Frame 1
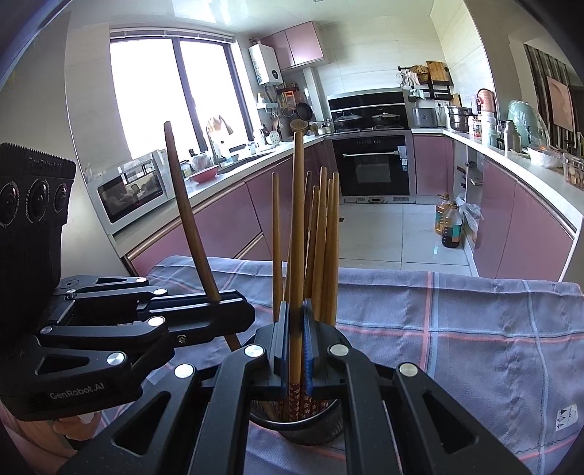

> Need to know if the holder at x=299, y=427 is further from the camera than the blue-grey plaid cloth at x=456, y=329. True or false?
false
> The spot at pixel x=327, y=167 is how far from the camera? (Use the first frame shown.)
2.20 m
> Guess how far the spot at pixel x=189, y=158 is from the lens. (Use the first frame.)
1.35 m
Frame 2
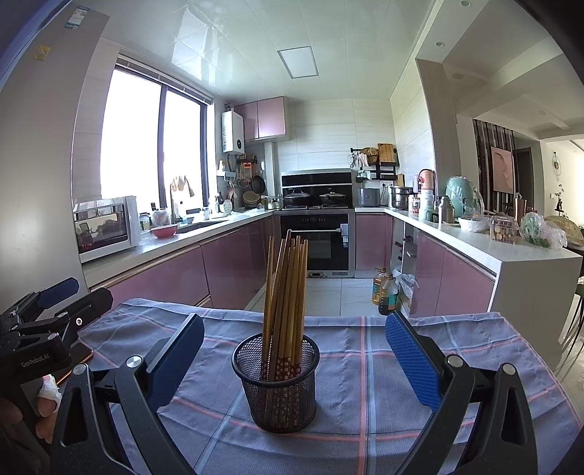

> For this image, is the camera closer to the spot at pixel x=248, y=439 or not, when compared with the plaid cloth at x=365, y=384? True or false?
true
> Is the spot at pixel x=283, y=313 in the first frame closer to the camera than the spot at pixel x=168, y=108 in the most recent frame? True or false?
true
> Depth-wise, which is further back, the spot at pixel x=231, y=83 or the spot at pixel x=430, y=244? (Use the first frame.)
the spot at pixel x=231, y=83
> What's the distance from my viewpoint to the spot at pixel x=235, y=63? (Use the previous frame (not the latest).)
1.67 m
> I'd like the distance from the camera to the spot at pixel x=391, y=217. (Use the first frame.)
1.91 m
